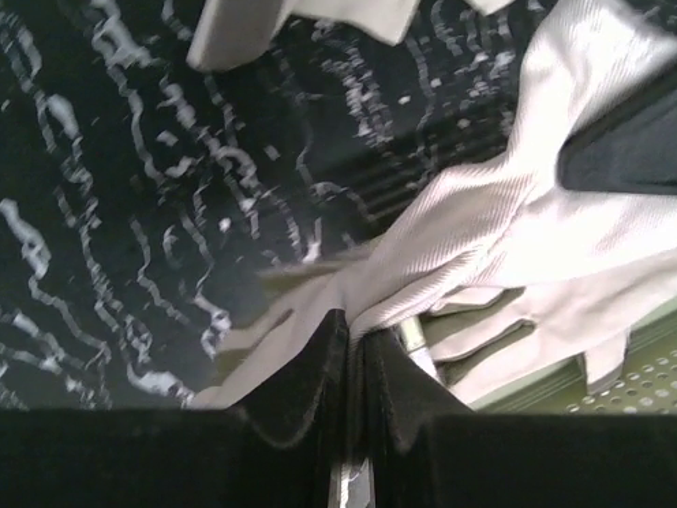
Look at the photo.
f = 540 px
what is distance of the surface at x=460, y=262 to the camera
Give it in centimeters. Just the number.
12.6
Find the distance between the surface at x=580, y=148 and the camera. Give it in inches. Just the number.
5.0
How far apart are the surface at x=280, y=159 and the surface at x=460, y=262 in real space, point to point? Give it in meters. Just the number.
0.267
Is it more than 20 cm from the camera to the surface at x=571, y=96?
no
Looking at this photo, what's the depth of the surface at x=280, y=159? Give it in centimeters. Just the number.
37.4
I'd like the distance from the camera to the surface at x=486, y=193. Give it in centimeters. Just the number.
12.8
